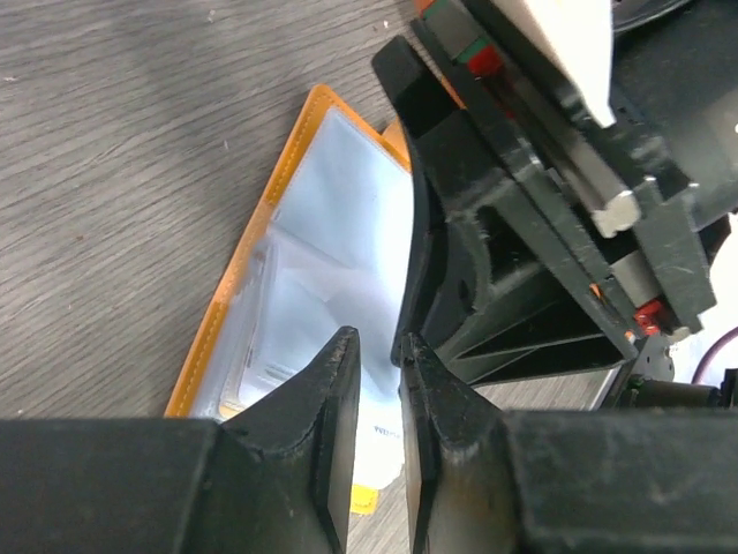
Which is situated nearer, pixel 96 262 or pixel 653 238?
pixel 653 238

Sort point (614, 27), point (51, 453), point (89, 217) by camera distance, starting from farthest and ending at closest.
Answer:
1. point (89, 217)
2. point (614, 27)
3. point (51, 453)

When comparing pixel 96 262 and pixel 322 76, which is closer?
pixel 96 262

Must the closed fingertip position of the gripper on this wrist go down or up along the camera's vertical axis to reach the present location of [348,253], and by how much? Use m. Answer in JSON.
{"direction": "up", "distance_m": 0.029}

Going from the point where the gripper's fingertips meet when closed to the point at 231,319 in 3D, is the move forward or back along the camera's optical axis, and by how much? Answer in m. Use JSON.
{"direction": "forward", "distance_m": 0.030}

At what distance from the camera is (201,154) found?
0.597 feet

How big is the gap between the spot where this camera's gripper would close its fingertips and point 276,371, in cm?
3.6

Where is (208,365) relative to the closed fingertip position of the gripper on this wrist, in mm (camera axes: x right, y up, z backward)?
(-59, -12, -27)

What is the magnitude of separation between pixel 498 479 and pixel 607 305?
0.334 feet

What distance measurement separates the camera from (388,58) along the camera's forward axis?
0.117m

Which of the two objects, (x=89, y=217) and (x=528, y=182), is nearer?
(x=528, y=182)

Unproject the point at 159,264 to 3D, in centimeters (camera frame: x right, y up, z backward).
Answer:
(-7.1, 0.4, -17.1)

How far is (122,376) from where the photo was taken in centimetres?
16.2

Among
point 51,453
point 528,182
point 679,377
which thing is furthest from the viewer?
point 679,377

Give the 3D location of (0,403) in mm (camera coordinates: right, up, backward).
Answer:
(-103, -35, -141)

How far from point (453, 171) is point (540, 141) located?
16 millimetres

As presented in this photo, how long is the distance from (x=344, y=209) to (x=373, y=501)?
127 millimetres

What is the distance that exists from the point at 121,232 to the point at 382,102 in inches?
5.35

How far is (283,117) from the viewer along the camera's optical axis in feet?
0.671

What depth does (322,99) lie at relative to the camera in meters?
0.208

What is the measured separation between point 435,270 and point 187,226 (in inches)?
3.52

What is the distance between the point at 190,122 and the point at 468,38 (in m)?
0.116

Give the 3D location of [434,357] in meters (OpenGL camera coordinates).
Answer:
(0.015, -0.019, -0.116)

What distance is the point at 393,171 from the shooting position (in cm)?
22.6

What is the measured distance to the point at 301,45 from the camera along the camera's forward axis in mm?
212

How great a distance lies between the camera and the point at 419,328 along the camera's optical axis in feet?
0.544

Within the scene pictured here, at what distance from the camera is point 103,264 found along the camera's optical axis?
0.523 feet
